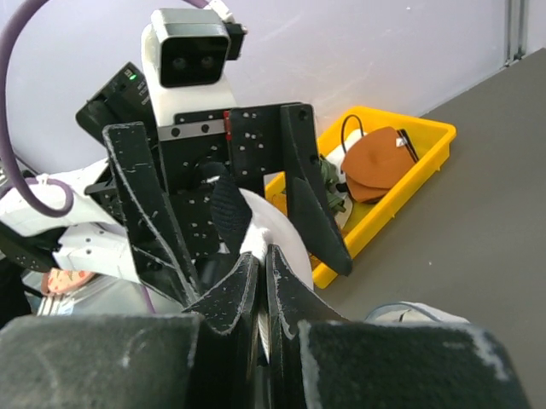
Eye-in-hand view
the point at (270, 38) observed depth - 62.3 centimeters.
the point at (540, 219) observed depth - 46.5 centimeters.
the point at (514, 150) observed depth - 55.7 centimeters.
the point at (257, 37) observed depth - 61.8 centimeters.
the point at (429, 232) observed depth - 52.8 centimeters.
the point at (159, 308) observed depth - 69.4 centimeters.
